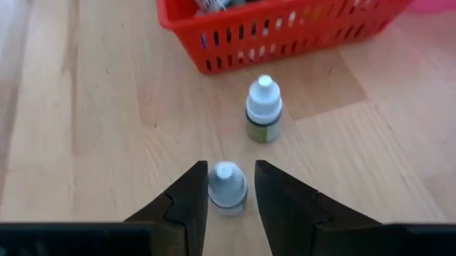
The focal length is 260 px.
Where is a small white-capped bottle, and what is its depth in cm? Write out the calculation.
Position in the image: (264, 103)
Endpoints: (246, 109), (281, 109)
Apparent size = 281 - 246 = 35 px
True size ~ 1.8 cm
Depth = focal length * true size / apparent size = 260 * 1.8 / 35 = 13.4 cm
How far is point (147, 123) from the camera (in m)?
0.171
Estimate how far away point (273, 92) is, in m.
0.123
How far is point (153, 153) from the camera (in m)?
0.160
